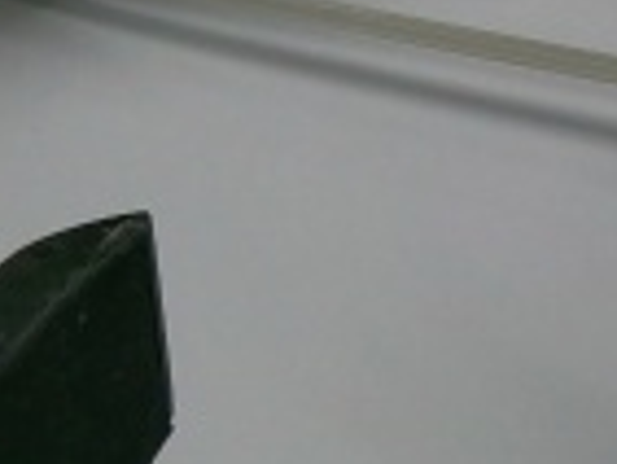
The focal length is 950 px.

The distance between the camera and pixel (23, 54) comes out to 35cm.
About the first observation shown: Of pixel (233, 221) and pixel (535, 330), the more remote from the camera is pixel (233, 221).
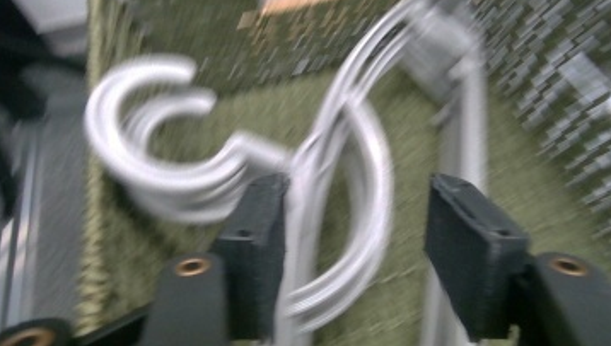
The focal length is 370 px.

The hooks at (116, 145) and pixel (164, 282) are 10cm apart.
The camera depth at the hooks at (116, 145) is 15cm.
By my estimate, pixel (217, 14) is 26cm from the camera.
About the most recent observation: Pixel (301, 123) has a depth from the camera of 29cm.
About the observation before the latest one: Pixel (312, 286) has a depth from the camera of 26cm.
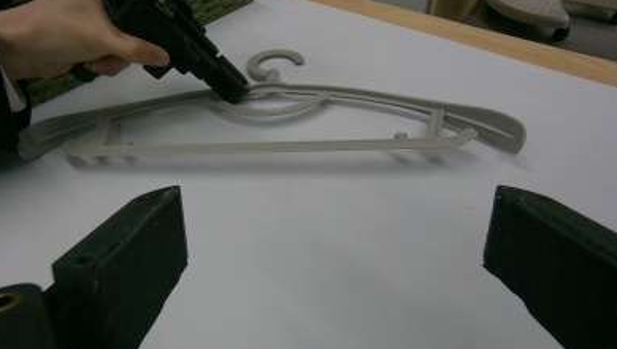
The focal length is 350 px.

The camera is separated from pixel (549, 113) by 31cm.
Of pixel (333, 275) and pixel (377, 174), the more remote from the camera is pixel (377, 174).
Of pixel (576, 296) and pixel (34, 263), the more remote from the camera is pixel (34, 263).
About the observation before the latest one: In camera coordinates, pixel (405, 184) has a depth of 26cm.
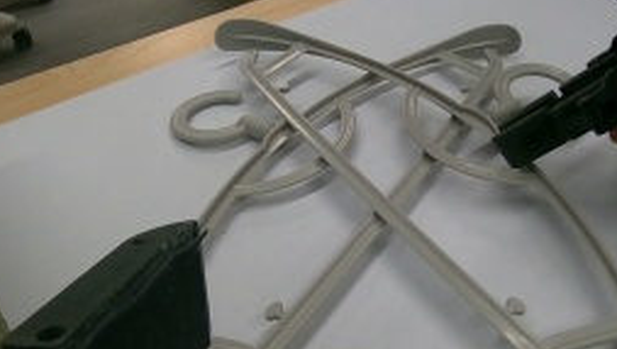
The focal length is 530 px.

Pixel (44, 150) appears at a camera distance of 38cm.
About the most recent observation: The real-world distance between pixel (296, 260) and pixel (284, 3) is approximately 37cm.
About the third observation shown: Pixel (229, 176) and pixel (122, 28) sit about 15cm from each other.
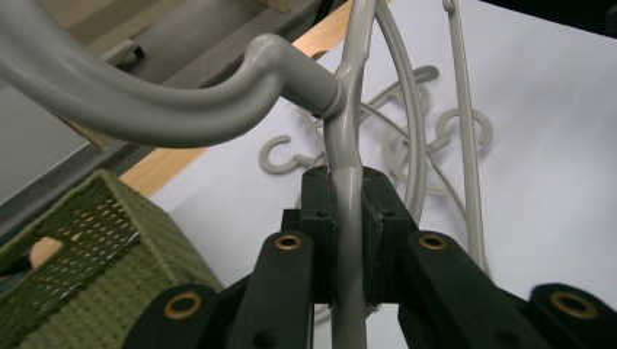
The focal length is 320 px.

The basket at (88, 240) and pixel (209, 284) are 17cm apart.
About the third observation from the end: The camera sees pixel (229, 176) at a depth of 28cm.
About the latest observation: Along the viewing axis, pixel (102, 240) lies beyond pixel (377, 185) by 28cm.
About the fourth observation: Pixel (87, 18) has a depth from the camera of 191cm.
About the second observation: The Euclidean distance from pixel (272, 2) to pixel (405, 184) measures 16cm.
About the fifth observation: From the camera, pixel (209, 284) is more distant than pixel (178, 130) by 26cm.
